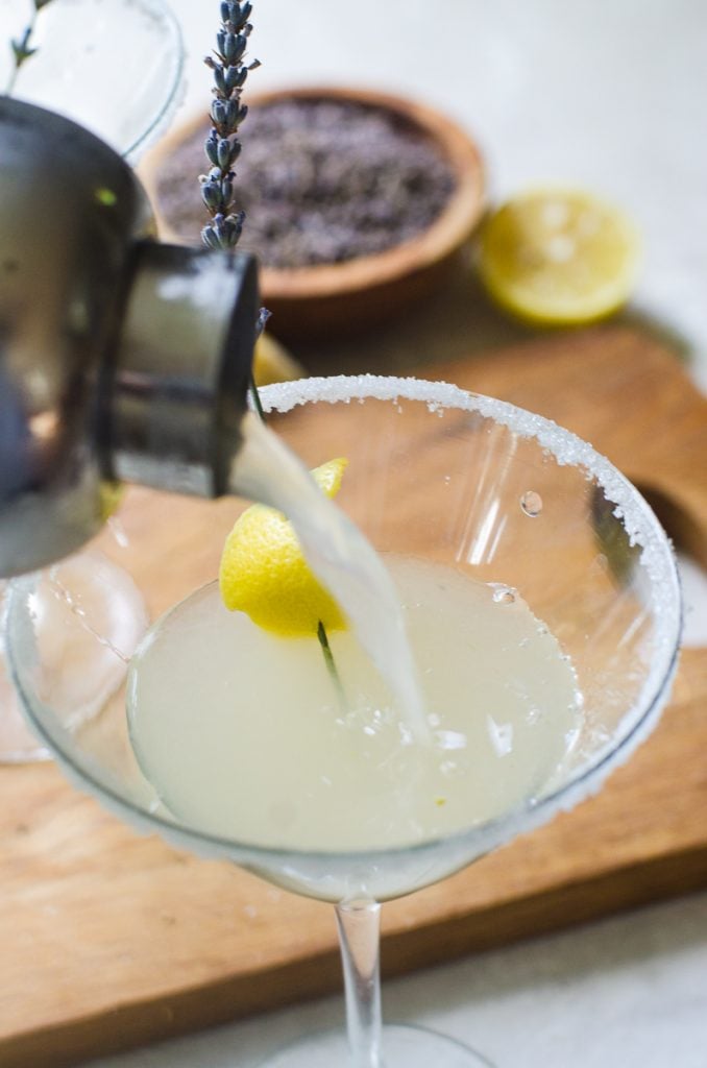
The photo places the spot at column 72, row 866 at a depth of 0.477 metres.
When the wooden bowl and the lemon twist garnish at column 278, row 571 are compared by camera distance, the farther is the wooden bowl.
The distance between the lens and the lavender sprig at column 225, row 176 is 0.358 metres.
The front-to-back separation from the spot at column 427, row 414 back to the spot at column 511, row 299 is 0.235 metres.
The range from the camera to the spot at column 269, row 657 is 0.400 metres.
